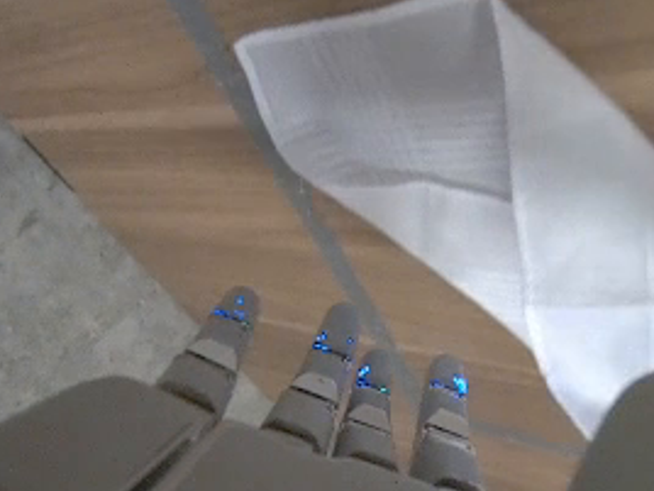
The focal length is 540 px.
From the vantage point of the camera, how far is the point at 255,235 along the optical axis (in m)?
0.313

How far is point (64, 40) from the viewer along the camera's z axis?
0.263m

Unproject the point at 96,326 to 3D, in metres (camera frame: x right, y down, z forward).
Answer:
(-0.162, 0.055, 0.398)

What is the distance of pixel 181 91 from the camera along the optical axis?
25.1 cm

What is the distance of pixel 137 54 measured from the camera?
0.248 metres

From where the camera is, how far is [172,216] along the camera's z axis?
33.6 cm

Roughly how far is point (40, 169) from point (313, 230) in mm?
186

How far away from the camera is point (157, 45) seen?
0.781ft

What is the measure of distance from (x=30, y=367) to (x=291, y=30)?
0.286 meters

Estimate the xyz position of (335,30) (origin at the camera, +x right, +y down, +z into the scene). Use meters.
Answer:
(0.004, -0.064, 0.189)

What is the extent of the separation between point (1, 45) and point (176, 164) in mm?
90

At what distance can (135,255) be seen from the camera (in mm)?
403

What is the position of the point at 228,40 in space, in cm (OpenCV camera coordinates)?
(-3.5, -6.9, 21.9)

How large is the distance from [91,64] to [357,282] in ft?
0.510

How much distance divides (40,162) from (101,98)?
10.3 cm

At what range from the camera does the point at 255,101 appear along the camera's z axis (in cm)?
23.2

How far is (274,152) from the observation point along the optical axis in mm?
253

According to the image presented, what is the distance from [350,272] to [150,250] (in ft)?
0.525
